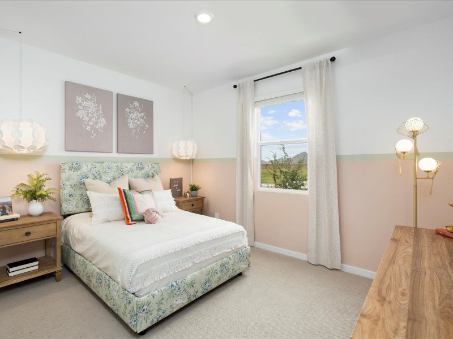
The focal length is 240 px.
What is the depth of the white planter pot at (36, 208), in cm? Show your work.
Endpoints: (27, 208), (43, 208)
Physical size ~ 17.0 cm
Apparent size = 43 - 27 = 16 px
Depth = focal length * physical size / apparent size = 240 * 17.0 / 16 = 255.0 cm
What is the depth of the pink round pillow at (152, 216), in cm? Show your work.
Endpoints: (143, 215), (161, 215)
Physical size ~ 20.1 cm
Apparent size = 161 - 143 = 18 px
Depth = focal length * physical size / apparent size = 240 * 20.1 / 18 = 268.0 cm
